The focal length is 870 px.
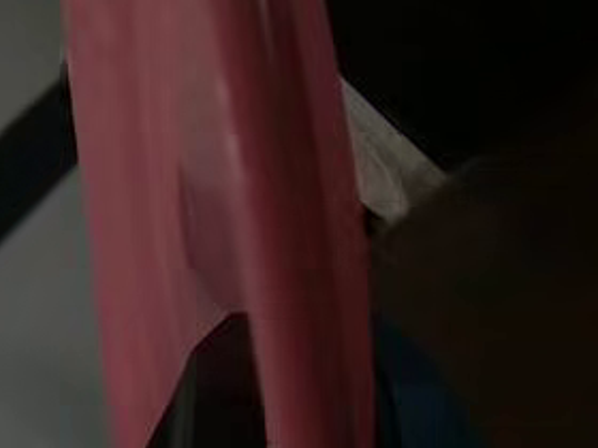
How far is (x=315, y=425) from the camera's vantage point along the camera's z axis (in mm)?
70

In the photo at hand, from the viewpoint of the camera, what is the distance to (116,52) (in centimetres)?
17.8

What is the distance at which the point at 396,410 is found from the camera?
74 mm

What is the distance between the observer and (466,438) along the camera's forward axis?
7.5 cm

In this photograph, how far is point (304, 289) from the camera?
0.237 feet

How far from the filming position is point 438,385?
7.9 centimetres

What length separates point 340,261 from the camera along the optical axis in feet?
0.248
